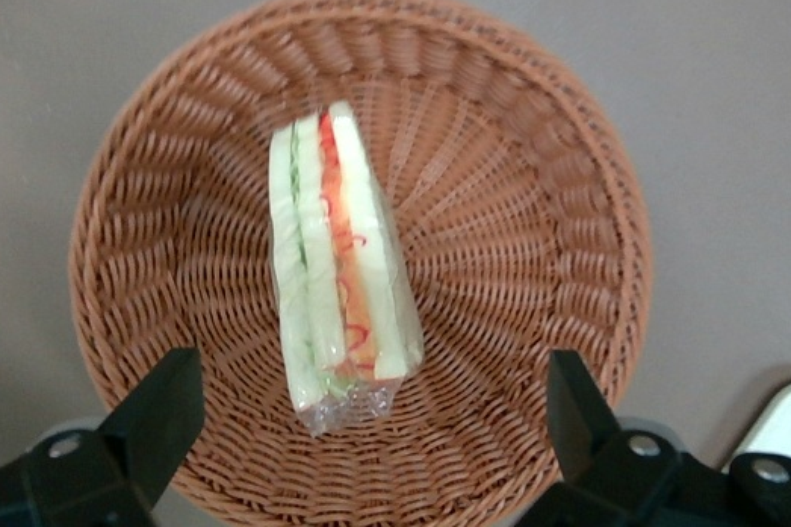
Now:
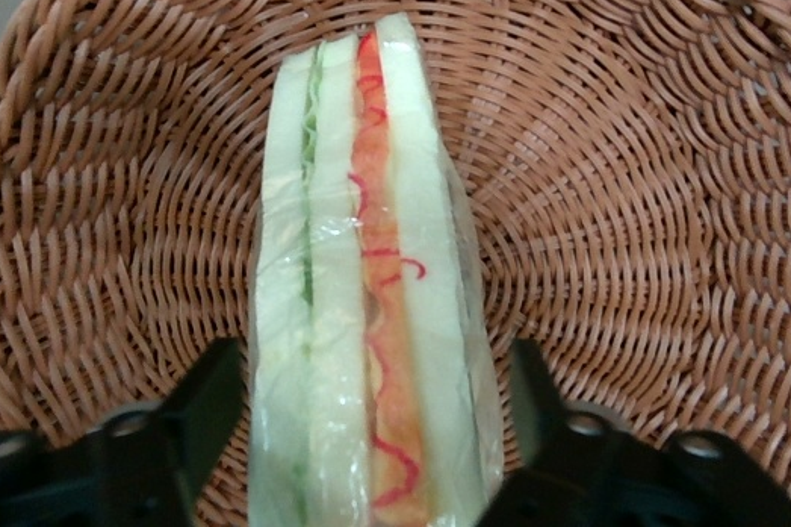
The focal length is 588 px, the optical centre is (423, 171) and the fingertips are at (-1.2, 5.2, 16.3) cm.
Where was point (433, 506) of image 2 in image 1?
[376, 348]
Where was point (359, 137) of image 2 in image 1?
[324, 174]
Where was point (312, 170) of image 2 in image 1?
[298, 195]
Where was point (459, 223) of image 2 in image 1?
[385, 215]
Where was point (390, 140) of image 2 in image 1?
[342, 174]
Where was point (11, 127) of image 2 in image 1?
[112, 188]
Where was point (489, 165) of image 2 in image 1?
[406, 188]
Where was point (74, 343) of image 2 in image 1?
[146, 329]
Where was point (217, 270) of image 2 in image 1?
[236, 274]
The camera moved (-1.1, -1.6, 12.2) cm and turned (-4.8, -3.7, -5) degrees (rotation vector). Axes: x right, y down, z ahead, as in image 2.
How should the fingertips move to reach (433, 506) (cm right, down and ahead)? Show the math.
In image 1: (376, 348)
Lens distortion: small
With the camera's turn undone = (376, 348) rotated by (4.8, 3.7, 5) degrees = (402, 292)
Disparity in y = 292 − 506 = -214 px
Pixels from centre = 292 − 171 = 121 px
Depth = (focal length × move down − pixels from centre × move ahead) ÷ disparity = (588 × (-1.6) − 121 × 12.2) ÷ (-214) = (-940.8 − 1476.2) ÷ (-214) = -2417 ÷ (-214) = 11.3 cm
Right of the camera = (x − centre x) × depth ÷ focal length = (433 − 423) × 11.3 ÷ 588 = 0.2 cm
Down from the camera = (y − centre y) × depth ÷ focal length = (506 − 171) × 11.3 ÷ 588 = 6.4 cm
Offset = (right, down, depth) − fingertips = (0.2, 6.4, 11.3) − (-1.2, 5.2, 16.3) = (1.4, 1.2, -5.0) cm
Between the fingers? no
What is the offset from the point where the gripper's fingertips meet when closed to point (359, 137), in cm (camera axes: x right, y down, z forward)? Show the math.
In image 1: (324, 174)
Lens distortion: small
With the camera's turn undone = (324, 174) rotated by (4.8, 3.7, 5) degrees = (365, 118)
Disparity in y = 118 − 137 = -19 px
Pixels from centre = 118 − 171 = -53 px
Depth = (focal length × move down − pixels from centre × move ahead) ÷ disparity = (588 × (-1.6) − (-53) × 12.2) ÷ (-19) = (-940.8 − (-646.6)) ÷ (-19) = -294.2 ÷ (-19) = 15.5 cm
Right of the camera = (x − centre x) × depth ÷ focal length = (359 − 423) × 15.5 ÷ 588 = -1.7 cm
Down from the camera = (y − centre y) × depth ÷ focal length = (137 − 171) × 15.5 ÷ 588 = -0.9 cm
Offset = (right, down, depth) − fingertips = (-1.7, -0.9, 15.5) − (-1.2, 5.2, 16.3) = (-0.5, -6.1, -0.8) cm
Between the fingers? no
